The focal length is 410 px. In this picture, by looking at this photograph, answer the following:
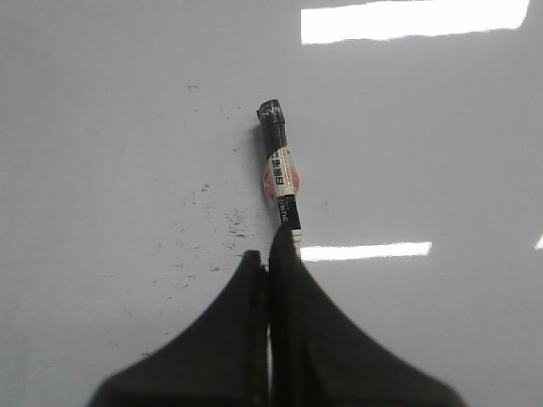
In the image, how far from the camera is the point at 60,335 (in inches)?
12.63

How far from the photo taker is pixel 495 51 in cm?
37.8

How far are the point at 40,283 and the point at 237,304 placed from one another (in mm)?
300

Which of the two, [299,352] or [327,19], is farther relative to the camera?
[327,19]

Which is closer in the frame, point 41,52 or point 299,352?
point 299,352

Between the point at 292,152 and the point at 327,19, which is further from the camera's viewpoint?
the point at 327,19

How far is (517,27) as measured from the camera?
0.383 meters

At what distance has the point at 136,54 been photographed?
14.63 inches

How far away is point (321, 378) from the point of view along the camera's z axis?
62mm

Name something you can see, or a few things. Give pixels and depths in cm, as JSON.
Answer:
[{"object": "whiteboard", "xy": [102, 126], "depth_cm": 35.7}, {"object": "marker", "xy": [280, 170], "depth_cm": 32.4}]

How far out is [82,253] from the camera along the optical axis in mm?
334

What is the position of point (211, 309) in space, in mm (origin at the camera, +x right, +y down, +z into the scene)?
(-13, 26, 88)

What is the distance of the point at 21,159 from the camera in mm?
350

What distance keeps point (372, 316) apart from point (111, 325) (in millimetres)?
202

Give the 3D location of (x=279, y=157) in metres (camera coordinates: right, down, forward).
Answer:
(0.006, -0.022, 0.326)

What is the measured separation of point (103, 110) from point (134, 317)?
17.5 centimetres

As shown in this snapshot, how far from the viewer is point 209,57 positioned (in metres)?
0.372

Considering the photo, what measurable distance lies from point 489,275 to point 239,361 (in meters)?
0.328
